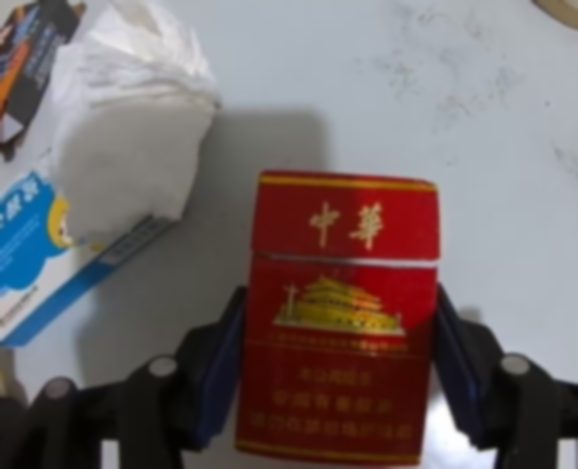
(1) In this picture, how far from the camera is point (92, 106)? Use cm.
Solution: About 10.7 centimetres
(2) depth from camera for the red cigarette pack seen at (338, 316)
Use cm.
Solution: About 10.3 centimetres
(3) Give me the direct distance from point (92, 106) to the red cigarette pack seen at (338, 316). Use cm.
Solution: About 10.1 centimetres
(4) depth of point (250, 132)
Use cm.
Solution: About 14.4 centimetres
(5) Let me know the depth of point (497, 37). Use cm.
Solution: About 13.8 centimetres
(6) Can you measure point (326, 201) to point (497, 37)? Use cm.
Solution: About 12.1 centimetres
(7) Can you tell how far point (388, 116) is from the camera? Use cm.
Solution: About 13.8 centimetres
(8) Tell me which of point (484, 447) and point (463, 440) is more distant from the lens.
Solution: Point (463, 440)
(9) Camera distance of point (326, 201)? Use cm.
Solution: About 11.0 centimetres
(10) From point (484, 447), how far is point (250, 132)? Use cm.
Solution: About 13.0 centimetres
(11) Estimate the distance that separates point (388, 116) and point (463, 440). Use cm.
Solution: About 12.7 centimetres
